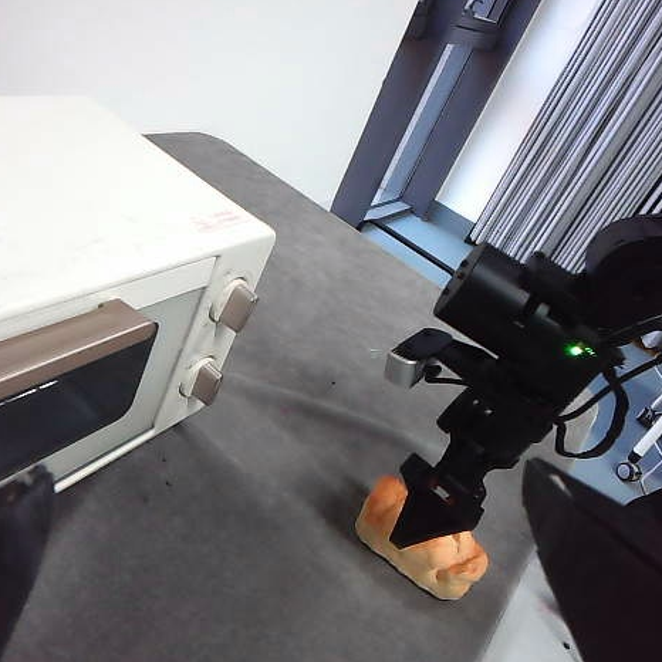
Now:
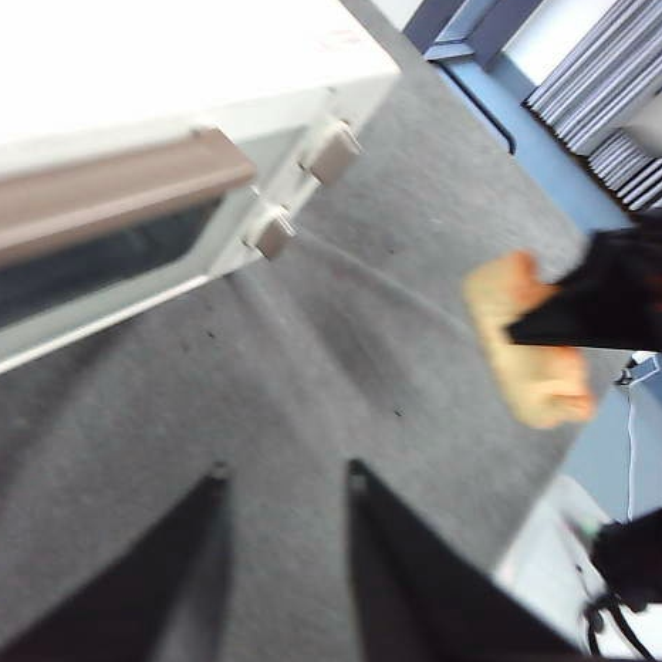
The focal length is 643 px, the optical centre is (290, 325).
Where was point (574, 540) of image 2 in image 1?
[555, 618]
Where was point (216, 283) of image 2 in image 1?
[167, 436]
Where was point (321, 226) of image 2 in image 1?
[264, 372]
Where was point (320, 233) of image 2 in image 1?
[263, 379]
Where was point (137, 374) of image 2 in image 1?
[99, 529]
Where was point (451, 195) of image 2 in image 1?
[383, 326]
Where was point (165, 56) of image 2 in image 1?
[68, 255]
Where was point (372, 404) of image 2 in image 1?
[332, 522]
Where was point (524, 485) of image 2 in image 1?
[497, 577]
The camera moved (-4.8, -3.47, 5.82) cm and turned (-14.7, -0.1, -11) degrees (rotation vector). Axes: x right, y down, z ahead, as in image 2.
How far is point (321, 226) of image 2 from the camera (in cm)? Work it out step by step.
Match in image 1: (264, 372)
Lens distortion: small
Without the rotation = (264, 372) rotated by (14.7, 0.1, 11) degrees = (272, 201)
Shift in x = 272 − 321 = -49 px
Pixels from centre = 272 − 290 = -18 px
Depth = (focal length × move right − pixels from centre × move ahead) ÷ shift = (643 × (-4.8) − (-18) × 5.82) ÷ (-49) = (-3086.4 − (-104.76)) ÷ (-49) = -2981.64 ÷ (-49) = 60.8 cm
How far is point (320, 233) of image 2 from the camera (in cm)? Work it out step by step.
Match in image 1: (263, 379)
Lens distortion: small
Without the rotation = (263, 379) rotated by (14.7, 0.1, 11) degrees = (270, 208)
Shift in x = 270 − 320 = -50 px
Pixels from centre = 270 − 290 = -20 px
Depth = (focal length × move right − pixels from centre × move ahead) ÷ shift = (643 × (-4.8) − (-20) × 5.82) ÷ (-50) = (-3086.4 − (-116.4)) ÷ (-50) = -2970 ÷ (-50) = 59.4 cm
